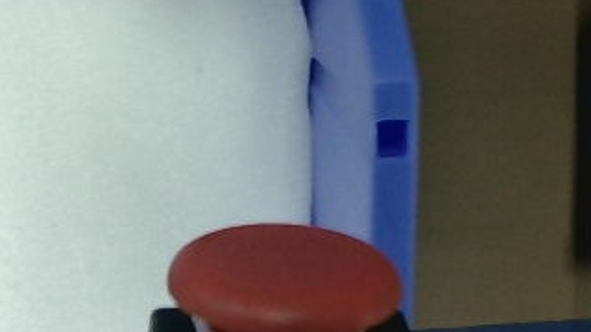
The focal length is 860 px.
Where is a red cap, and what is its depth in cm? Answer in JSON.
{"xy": [283, 281], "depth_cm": 14.8}
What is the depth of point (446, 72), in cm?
36.4
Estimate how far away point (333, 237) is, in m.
0.163
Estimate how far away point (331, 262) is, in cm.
15.4
